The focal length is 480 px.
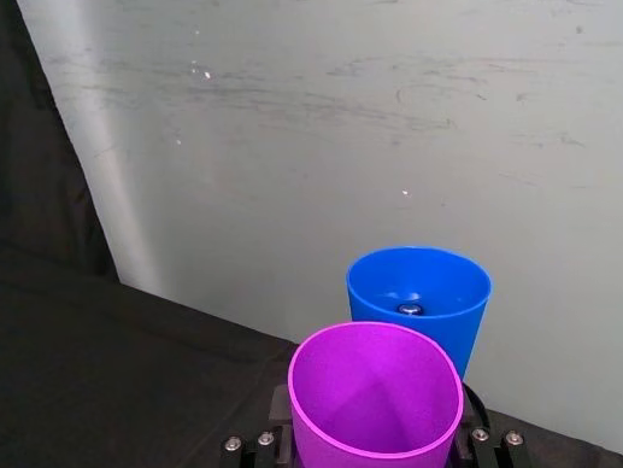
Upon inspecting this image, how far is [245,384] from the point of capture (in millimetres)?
398

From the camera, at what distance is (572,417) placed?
650mm

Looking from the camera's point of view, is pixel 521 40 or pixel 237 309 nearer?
pixel 521 40

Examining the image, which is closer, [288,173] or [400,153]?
[400,153]

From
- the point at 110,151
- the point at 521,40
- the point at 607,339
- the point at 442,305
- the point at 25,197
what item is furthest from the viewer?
the point at 110,151

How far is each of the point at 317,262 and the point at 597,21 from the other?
48.8cm

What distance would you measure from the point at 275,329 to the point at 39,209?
0.458m

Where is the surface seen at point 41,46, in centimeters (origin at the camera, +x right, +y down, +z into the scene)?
(-46.3, -32.2, 83.9)

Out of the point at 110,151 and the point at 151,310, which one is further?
the point at 110,151

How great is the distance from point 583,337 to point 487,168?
25.4 cm

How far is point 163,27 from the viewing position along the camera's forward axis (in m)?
0.725

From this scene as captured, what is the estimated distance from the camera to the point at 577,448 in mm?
321

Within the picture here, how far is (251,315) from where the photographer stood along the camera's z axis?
923 mm

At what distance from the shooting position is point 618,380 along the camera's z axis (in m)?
0.589

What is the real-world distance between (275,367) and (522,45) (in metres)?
0.412

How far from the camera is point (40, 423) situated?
0.376 meters

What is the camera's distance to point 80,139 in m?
0.902

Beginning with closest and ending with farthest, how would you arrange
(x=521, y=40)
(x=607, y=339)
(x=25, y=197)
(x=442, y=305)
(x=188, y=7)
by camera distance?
(x=442, y=305), (x=521, y=40), (x=607, y=339), (x=188, y=7), (x=25, y=197)

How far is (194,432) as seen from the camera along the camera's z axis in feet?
1.176

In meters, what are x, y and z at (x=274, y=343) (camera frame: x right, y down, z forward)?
(-0.034, 0.101, 0.437)

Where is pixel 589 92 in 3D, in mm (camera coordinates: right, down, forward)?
(288, -147, 478)

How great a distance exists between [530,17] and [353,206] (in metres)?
0.322

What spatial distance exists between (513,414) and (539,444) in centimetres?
42.3
